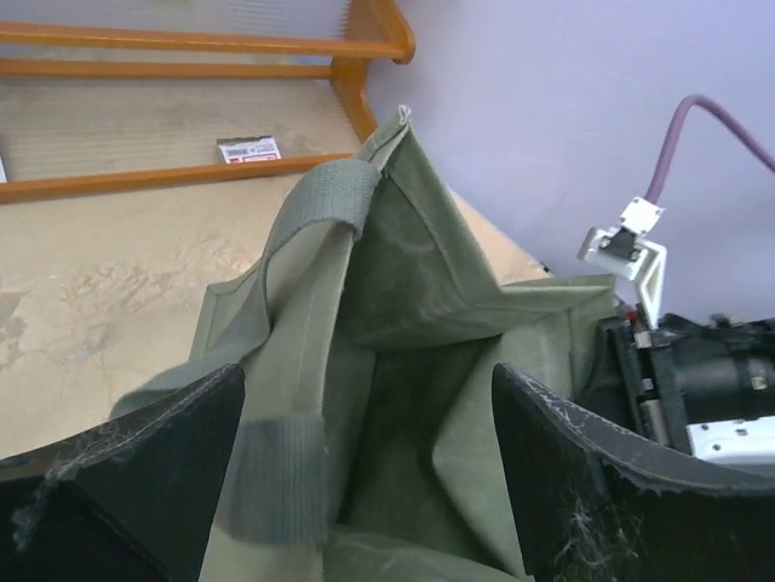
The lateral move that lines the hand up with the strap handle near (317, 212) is 2.1cm to the left.
